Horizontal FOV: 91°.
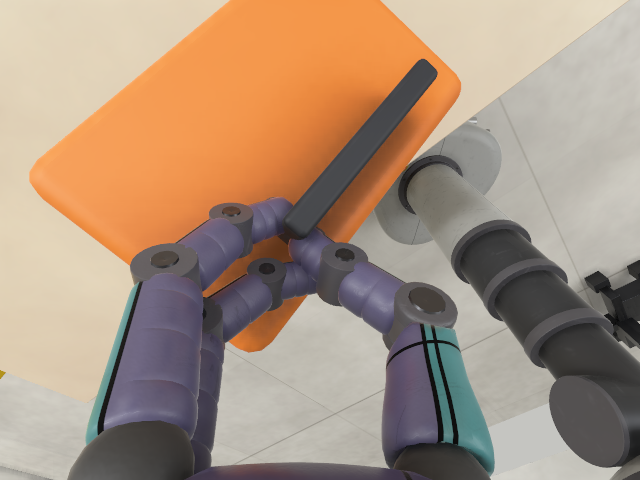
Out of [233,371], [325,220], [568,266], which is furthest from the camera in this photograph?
[233,371]

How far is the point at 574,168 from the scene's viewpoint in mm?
1201

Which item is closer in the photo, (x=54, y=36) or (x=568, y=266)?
(x=54, y=36)

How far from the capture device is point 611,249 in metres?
1.442

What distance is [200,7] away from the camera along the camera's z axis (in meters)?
0.271

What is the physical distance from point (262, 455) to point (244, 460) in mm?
151

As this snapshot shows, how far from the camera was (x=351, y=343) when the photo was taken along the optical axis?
5.517ft

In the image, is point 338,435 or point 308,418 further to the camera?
point 338,435

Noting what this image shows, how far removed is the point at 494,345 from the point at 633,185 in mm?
1008

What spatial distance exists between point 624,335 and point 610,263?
431mm

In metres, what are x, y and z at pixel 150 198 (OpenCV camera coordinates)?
(-0.051, -0.012, 0.094)

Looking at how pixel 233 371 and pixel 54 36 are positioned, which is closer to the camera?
pixel 54 36

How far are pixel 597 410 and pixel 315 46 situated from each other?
1.491ft

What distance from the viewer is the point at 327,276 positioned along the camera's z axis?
77mm

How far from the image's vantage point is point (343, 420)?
2121 millimetres

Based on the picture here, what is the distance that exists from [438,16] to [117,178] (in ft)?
1.041

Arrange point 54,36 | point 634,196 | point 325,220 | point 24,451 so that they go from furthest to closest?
point 24,451
point 634,196
point 54,36
point 325,220

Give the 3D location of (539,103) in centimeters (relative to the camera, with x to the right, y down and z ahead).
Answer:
(74.3, -46.2, 105.8)

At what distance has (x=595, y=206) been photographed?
51.36 inches

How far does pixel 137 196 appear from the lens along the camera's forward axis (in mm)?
93

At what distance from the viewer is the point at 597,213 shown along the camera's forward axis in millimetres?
1325

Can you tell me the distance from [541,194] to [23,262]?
154.4 centimetres

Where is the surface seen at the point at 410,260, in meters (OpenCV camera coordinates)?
(0.404, 0.091, 1.394)
